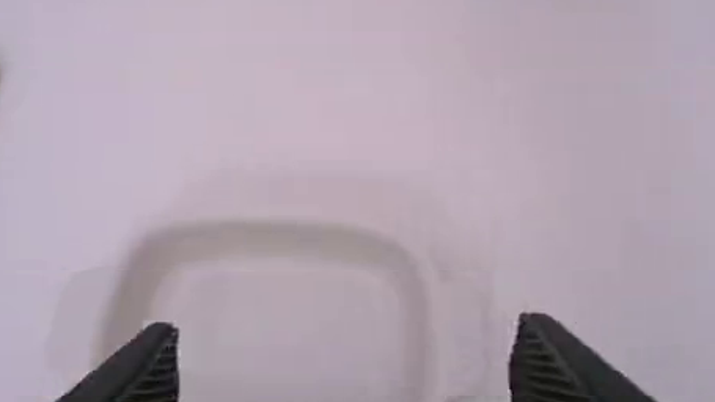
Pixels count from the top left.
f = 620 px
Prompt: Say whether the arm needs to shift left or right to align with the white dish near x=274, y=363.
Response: left

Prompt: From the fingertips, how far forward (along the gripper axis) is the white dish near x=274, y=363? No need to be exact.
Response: 0.19m

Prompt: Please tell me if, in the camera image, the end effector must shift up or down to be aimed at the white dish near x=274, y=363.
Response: down

